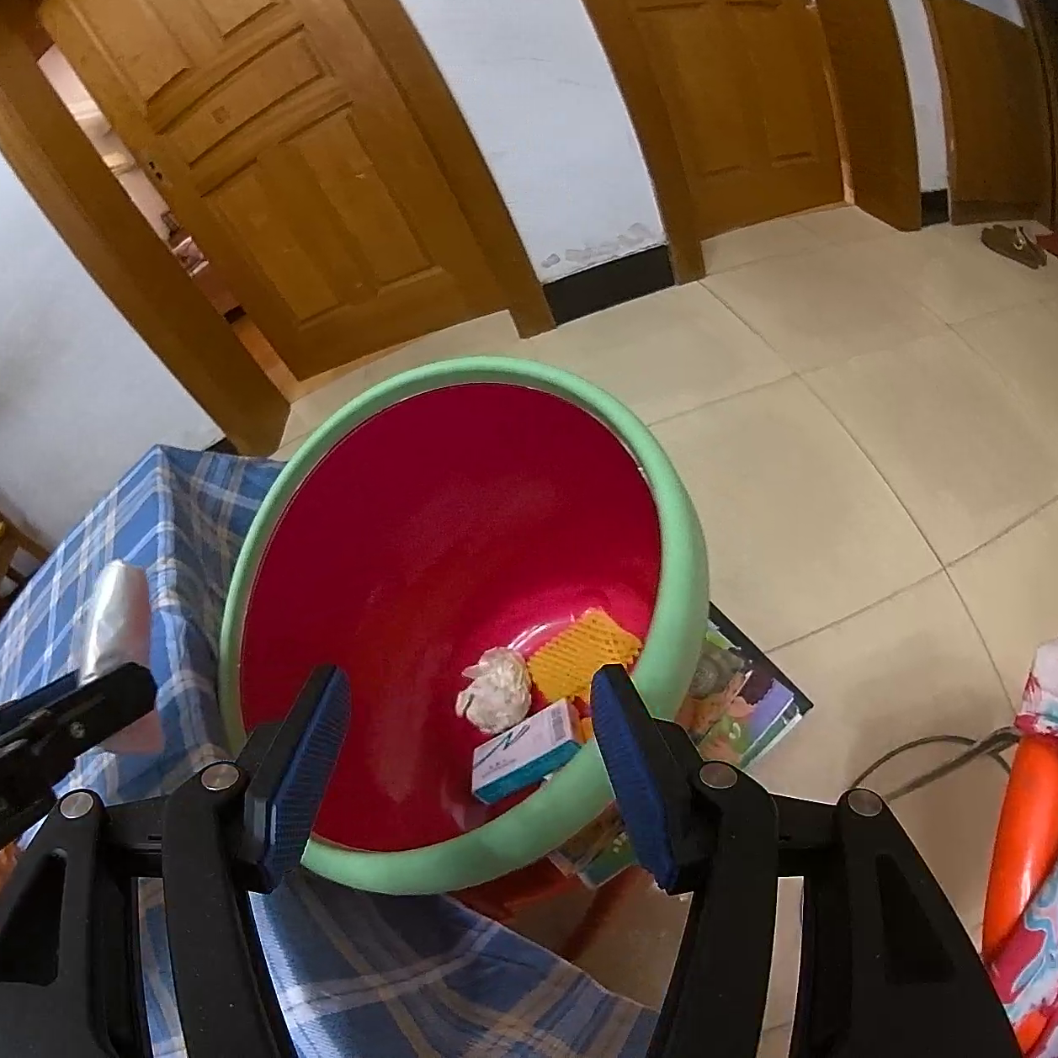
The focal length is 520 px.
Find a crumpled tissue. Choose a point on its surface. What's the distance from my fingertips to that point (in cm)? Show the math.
Where the fingertips would meet: at (478, 683), depth ≈ 12.9 cm
Crumpled tissue: at (495, 688), depth ≈ 39.5 cm
Forward = object depth - fingertip depth = 39.5 - 12.9 = 26.6 cm
Right of the fingertips ≈ 1.6 cm
Down from the fingertips ≈ 7.9 cm
Distance = √(forward² + right² + down²) = √(26.6² + 1.6² + 7.9²) = 27.8 cm
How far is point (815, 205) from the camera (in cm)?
118.2
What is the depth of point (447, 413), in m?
0.281
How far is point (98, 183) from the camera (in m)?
0.855
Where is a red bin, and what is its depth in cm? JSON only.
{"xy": [453, 434], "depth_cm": 29.3}
